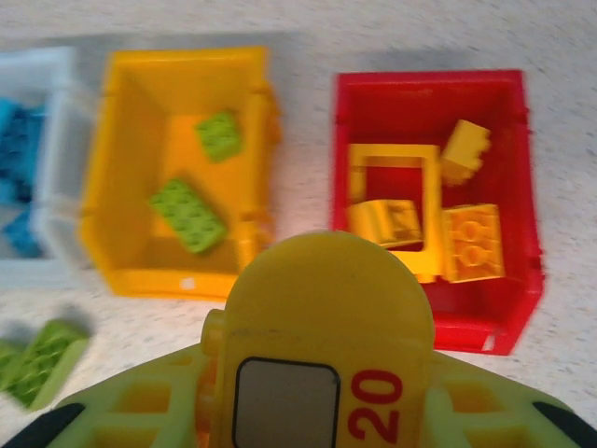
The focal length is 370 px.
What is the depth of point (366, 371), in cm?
6.7
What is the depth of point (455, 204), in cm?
28.6
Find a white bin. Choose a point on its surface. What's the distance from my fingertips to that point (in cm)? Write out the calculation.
Where the fingertips would meet: pixel (305, 363), depth ≈ 9.3 cm
White bin: pixel (38, 75), depth ≈ 29.2 cm
Ahead = object depth - fingertip depth = 29.2 - 9.3 = 19.9 cm
Right of the fingertips ≈ -21.2 cm
Down from the fingertips ≈ -15.8 cm
Straight-line distance = √(ahead² + right² + down²) = √(19.9² + (-21.2)² + (-15.8)²) = 33.1 cm
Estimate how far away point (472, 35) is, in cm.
32.1
